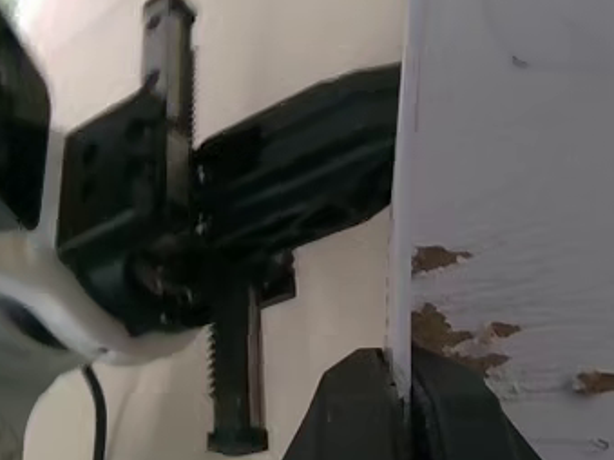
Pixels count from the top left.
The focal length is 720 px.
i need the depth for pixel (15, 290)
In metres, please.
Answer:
0.158 metres.
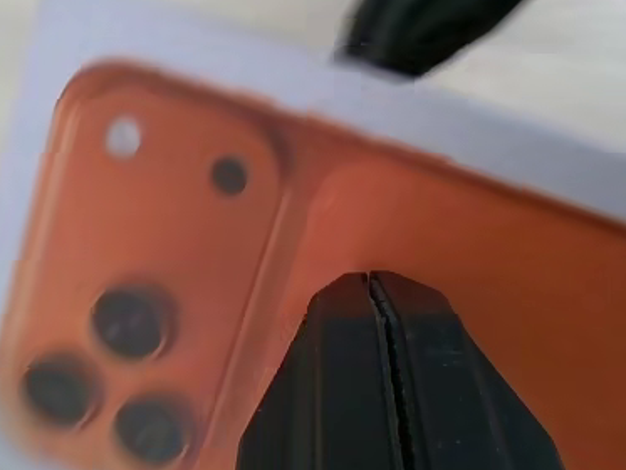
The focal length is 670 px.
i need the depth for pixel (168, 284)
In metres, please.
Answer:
0.108 metres.
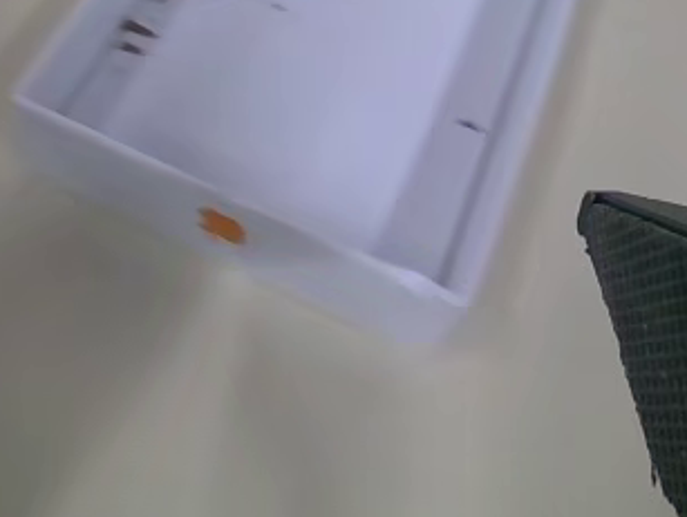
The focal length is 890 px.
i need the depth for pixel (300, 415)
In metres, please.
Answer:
0.166 metres.
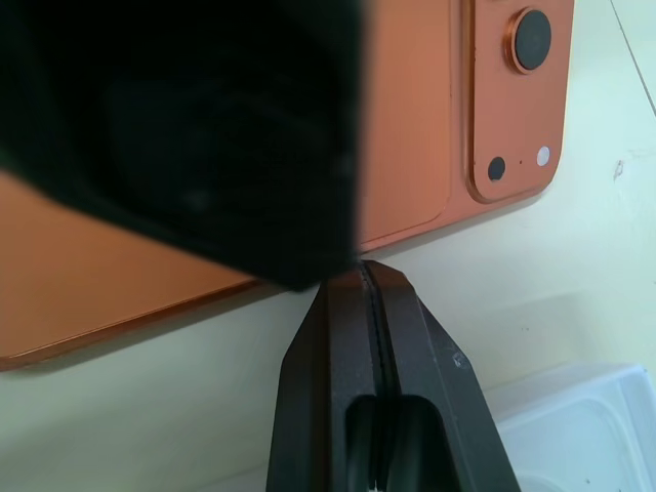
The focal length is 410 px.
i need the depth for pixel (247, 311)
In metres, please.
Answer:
0.091 metres.
